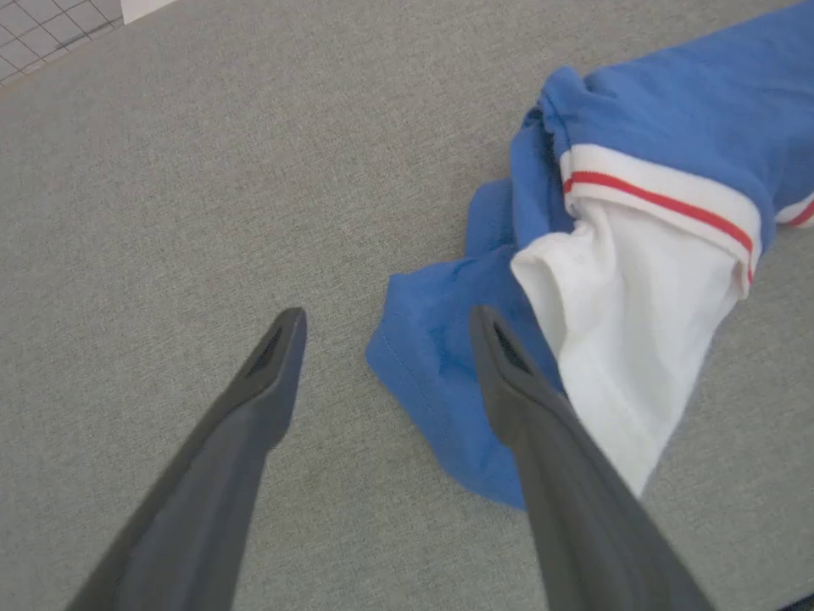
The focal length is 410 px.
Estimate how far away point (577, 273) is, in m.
0.135
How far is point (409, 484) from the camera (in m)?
0.185
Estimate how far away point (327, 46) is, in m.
0.240
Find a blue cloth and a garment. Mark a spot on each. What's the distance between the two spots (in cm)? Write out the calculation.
Blue cloth: at (744, 107), depth ≈ 15.7 cm
Garment: at (714, 138), depth ≈ 15.2 cm
Gap in the image plane ≈ 2.3 cm
Depth gap = 15.7 − 15.2 = 0.5 cm
Distance = √(gap in the image plane² + depth gap²) = √(2.3² + 0.5²) = 2.4 cm
